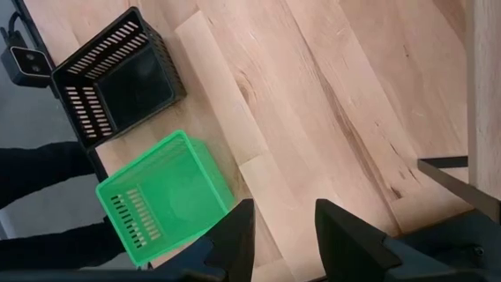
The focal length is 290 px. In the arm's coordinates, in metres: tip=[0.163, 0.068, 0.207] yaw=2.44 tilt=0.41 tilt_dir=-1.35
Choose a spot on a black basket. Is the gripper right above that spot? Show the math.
Black basket: pixel (117, 83)
Going straight down, the gripper lands at: (336, 155)
Offset right in the picture ≈ -0.295 m
Offset up in the picture ≈ 0.091 m
Picture right, in the arm's axes = (cos(yaw), sin(yaw)) = (cos(2.44), sin(2.44)) = (-0.764, 0.645)
Picture up, in the arm's axes = (-sin(yaw), cos(yaw)) = (-0.645, -0.764)
Move = offset right × picture right + offset up × picture up = -0.295 × (-0.764, 0.645) + 0.091 × (-0.645, -0.764) = (0.167, -0.260) m
Goal = tip + move = (0.163, 0.068) + (0.167, -0.260) = (0.330, -0.192) m
Length of the move = √(0.167² + (-0.260)²) = 0.309 m
Lined up (within 0.02 m)? 0.309 ≥ 0.02, so no
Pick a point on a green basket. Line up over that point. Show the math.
Green basket: pixel (167, 197)
Going straight down, the gripper lands at: (336, 155)
Offset right in the picture ≈ -0.223 m
Offset up in the picture ≈ -0.065 m
Picture right, in the arm's axes = (cos(yaw), sin(yaw)) = (cos(2.44), sin(2.44)) = (-0.764, 0.645)
Picture up, in the arm's axes = (-sin(yaw), cos(yaw)) = (-0.645, -0.764)
Move = offset right × picture right + offset up × picture up = -0.223 × (-0.764, 0.645) + (-0.065) × (-0.645, -0.764) = (0.212, -0.094) m
Goal = tip + move = (0.163, 0.068) + (0.212, -0.094) = (0.375, -0.026) m
Length of the move = √(0.212² + (-0.094)²) = 0.232 m
Lined up before the move (within 0.02 m)? 0.232 ≥ 0.02, so no
